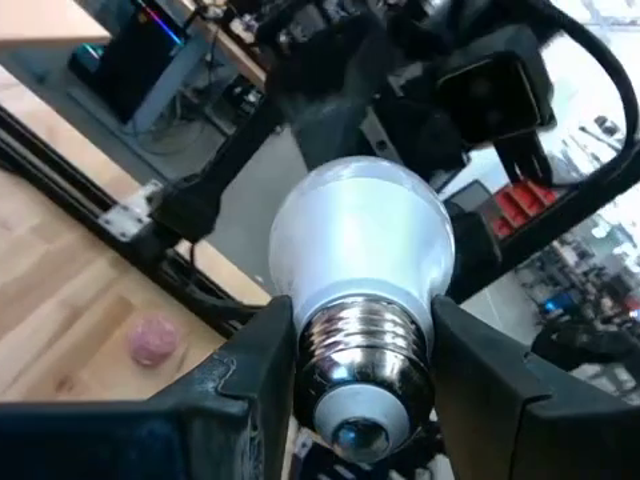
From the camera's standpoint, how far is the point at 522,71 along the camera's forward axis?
0.209 meters

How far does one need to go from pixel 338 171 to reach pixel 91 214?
640mm

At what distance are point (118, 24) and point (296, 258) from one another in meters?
2.606

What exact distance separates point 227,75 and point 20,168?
6.807 ft

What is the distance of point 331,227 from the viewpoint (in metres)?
0.113

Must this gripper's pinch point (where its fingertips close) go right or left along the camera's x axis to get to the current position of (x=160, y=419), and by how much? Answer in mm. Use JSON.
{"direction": "left", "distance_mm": 24}

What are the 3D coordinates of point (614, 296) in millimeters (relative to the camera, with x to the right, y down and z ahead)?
(3260, 629, 4696)

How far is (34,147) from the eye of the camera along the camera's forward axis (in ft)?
2.175

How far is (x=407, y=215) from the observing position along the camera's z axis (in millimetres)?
117

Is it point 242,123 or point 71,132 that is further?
point 71,132

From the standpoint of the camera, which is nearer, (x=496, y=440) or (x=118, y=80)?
(x=496, y=440)

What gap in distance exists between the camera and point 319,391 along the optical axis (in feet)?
0.268

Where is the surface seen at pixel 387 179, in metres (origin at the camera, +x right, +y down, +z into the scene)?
(0.019, -0.017, 0.124)

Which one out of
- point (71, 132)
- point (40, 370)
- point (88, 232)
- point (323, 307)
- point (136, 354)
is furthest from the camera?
point (71, 132)

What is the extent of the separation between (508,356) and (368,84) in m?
0.153

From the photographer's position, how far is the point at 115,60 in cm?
225.3

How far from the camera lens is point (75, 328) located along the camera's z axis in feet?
1.770

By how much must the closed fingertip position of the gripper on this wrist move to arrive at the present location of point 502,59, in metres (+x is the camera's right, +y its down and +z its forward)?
(0.077, -0.108, 0.099)

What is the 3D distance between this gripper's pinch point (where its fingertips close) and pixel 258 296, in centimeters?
74.8

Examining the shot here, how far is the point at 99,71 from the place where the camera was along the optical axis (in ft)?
7.542

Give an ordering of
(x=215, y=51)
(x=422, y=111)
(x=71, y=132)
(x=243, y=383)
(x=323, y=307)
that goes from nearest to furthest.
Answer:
1. (x=243, y=383)
2. (x=323, y=307)
3. (x=422, y=111)
4. (x=71, y=132)
5. (x=215, y=51)

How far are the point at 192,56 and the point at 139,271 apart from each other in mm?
1725

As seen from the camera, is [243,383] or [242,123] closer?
[243,383]

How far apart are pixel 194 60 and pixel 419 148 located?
7.032ft

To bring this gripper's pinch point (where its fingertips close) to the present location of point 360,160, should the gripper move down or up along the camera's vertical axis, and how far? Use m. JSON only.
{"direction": "up", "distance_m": 0.044}

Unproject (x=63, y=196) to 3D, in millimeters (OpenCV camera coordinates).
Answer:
(-382, -64, 643)

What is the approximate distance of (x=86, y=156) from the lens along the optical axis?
0.751 metres
